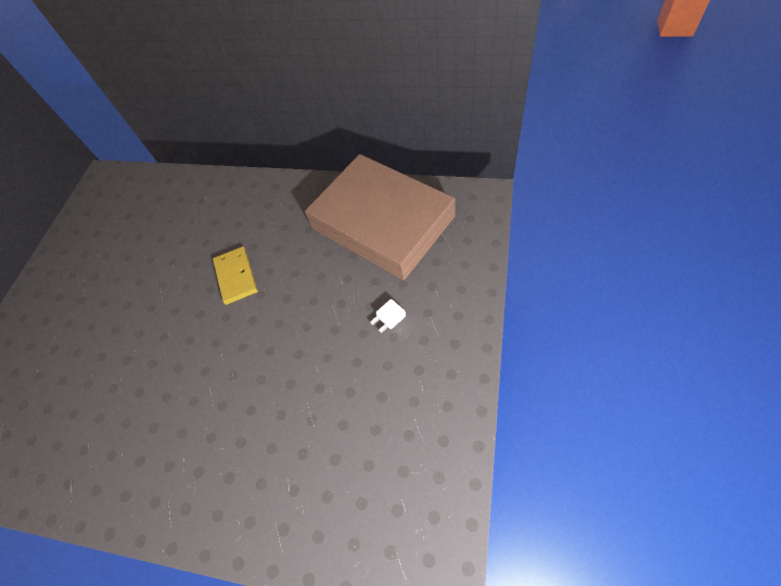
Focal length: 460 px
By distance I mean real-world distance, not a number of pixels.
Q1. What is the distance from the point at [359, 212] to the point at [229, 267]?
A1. ~11 inches

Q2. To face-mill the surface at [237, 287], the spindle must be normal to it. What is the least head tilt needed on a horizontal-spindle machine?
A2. ~90 deg

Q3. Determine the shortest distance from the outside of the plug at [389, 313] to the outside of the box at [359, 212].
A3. ~2 inches

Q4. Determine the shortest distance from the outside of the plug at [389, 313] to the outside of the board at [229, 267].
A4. ~9 inches

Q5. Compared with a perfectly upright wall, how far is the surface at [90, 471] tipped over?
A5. ~90 deg

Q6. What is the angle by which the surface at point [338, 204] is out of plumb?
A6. ~90 deg

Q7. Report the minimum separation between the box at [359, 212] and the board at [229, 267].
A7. ~6 inches

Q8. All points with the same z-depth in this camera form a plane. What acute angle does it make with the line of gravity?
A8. ~60 deg

